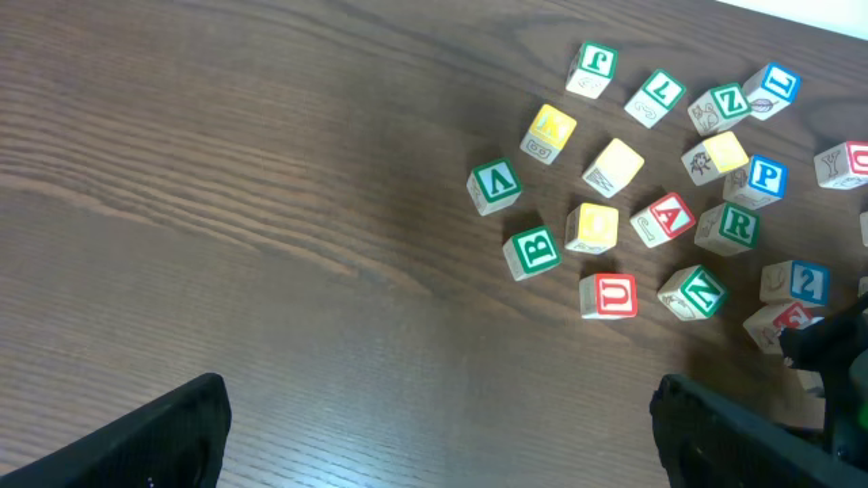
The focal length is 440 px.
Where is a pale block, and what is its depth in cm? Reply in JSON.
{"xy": [610, 174], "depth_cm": 34.2}
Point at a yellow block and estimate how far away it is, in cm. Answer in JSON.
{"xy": [552, 126], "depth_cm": 34.7}
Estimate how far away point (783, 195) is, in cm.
38.4
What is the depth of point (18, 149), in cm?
33.8
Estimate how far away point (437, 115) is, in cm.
37.4
